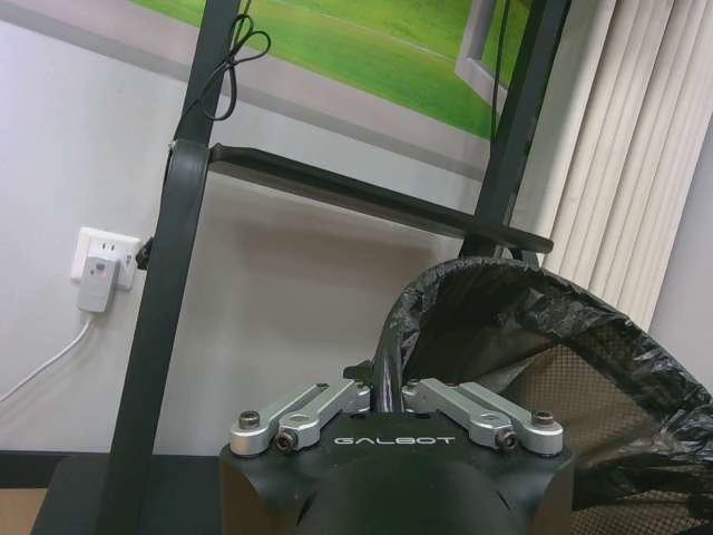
Tell me which of the point at 51,495 and the point at 259,109 is more distant from the lens.
point at 259,109
Please tell me the depth of the point at 701,329 as seen from the camera. (in inches) Round it.
35
Which sits closer to the camera, the point at 121,112 or the point at 191,387, in this frame?
point at 121,112
Find the distance between the point at 399,281 and the camera. (in inches) Round it.
35
Q: distance between the point at 191,387 and the point at 121,112 in inches? Round it.
19
Work out how far the point at 468,320 is from the camera's viewpoint. (in inches) Round it.
11
